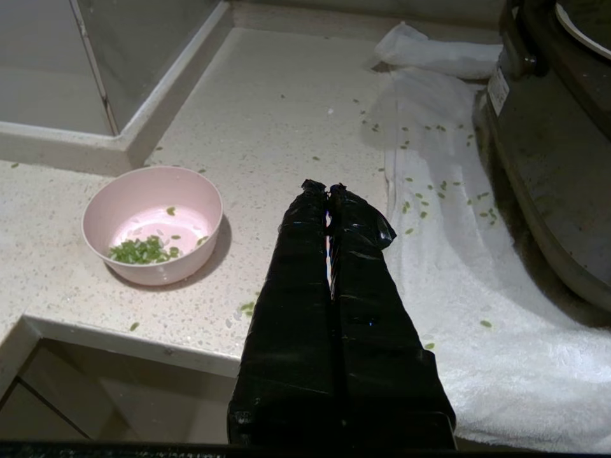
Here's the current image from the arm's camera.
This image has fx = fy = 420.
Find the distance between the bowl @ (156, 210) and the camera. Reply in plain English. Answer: 40.7 cm, roughly.
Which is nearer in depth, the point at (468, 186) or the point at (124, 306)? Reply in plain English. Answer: The point at (124, 306) sits closer.
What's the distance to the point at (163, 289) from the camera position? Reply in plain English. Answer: Around 35.3 cm.
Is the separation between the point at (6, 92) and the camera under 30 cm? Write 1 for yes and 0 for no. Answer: 0
